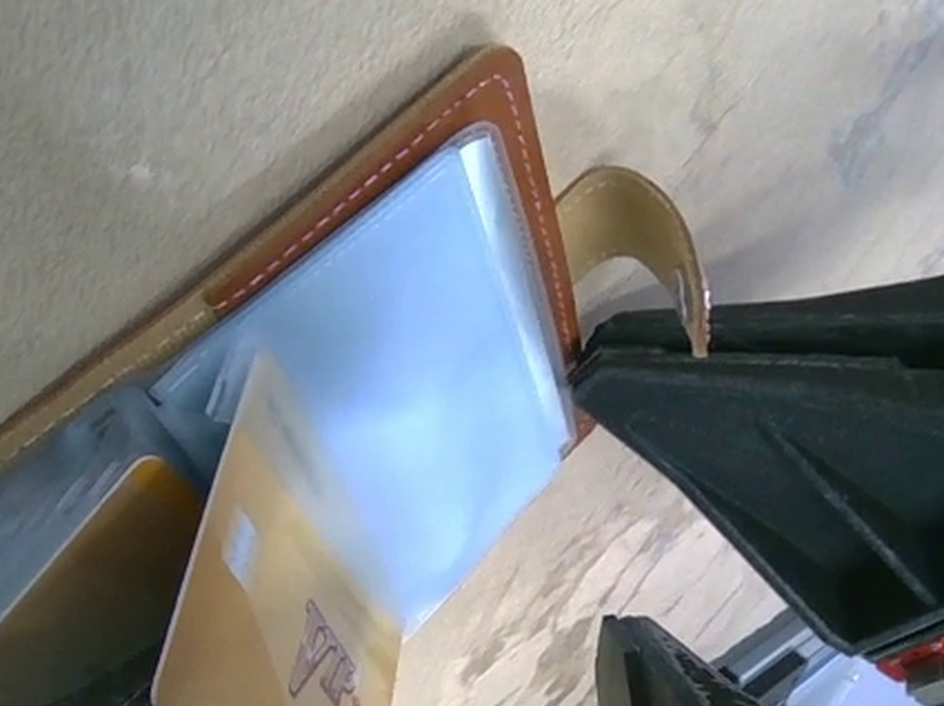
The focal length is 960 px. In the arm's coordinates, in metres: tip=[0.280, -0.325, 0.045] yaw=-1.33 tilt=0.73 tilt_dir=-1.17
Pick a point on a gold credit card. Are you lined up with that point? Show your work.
Gold credit card: pixel (276, 682)
Going straight down, the gripper lands at: (343, 549)
Offset right in the image: about -0.025 m
Offset up in the image: about 0.007 m (as if seen from straight overhead; perspective puts the point's pixel below the landing spot)
Image right, in the arm's axes = (cos(yaw), sin(yaw)) = (cos(-1.33), sin(-1.33)) = (0.238, -0.971)
Image up, in the arm's axes = (-sin(yaw), cos(yaw)) = (0.971, 0.238)
Move = offset right * image right + offset up * image up = -0.025 * (0.238, -0.971) + 0.007 * (0.971, 0.238) = (0.001, 0.026) m
Target = tip + move = (0.280, -0.325) + (0.001, 0.026) = (0.281, -0.299) m
Distance to move = sqrt(0.001^2 + 0.026^2) = 0.026 m
Lined up (within 0.02 m)? 0.026 >= 0.02, so no
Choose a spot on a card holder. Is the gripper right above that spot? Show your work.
Card holder: pixel (478, 96)
Going straight down, the gripper lands at: (343, 549)
Offset right in the image: about 0.038 m
Offset up in the image: about 0.064 m
Image right, in the arm's axes = (cos(yaw), sin(yaw)) = (cos(-1.33), sin(-1.33)) = (0.238, -0.971)
Image up, in the arm's axes = (-sin(yaw), cos(yaw)) = (0.971, 0.238)
Move = offset right * image right + offset up * image up = 0.038 * (0.238, -0.971) + 0.064 * (0.971, 0.238) = (0.071, -0.022) m
Target = tip + move = (0.280, -0.325) + (0.071, -0.022) = (0.351, -0.347) m
Distance to move = sqrt(0.071^2 + (-0.022)^2) = 0.074 m
Lined up (within 0.02 m)? 0.074 >= 0.02, so no
